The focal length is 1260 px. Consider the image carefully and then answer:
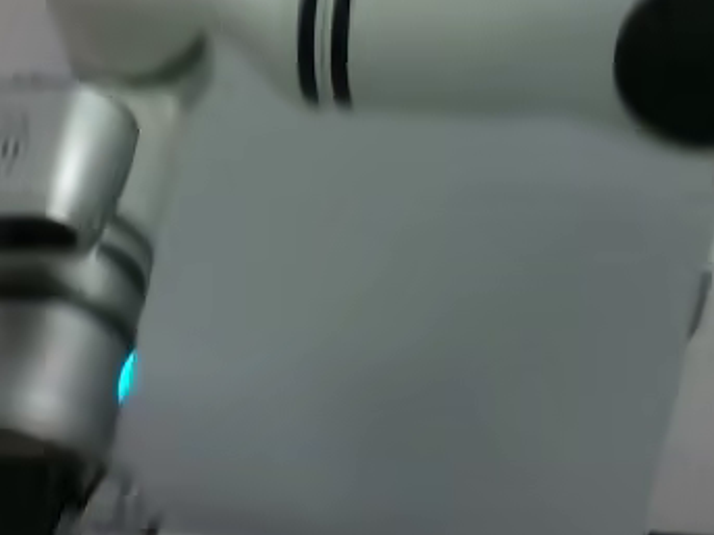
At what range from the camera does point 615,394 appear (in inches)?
33.17

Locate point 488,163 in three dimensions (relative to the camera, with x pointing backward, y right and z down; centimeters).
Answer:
(-78.4, 8.0, -6.4)

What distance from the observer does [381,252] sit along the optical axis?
2.579 feet

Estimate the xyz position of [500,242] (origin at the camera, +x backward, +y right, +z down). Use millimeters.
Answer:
(-799, 90, -16)

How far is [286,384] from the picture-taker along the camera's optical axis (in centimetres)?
79.6

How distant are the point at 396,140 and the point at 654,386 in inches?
9.61

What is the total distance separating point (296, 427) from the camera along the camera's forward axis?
0.81 m

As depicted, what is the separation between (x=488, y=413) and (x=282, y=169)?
0.21 meters

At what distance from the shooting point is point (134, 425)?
2.570 ft

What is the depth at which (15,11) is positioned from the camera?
0.71m

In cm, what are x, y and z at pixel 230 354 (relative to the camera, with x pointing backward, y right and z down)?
(-78.4, -7.9, 5.5)

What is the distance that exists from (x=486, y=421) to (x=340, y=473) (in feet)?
0.33

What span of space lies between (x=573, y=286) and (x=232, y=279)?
219 millimetres

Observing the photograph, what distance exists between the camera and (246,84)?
0.74 meters

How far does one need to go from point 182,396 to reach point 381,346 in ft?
0.43

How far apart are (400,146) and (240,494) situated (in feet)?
0.80

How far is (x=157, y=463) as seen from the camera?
0.79 m

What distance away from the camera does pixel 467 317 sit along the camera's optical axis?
808 millimetres
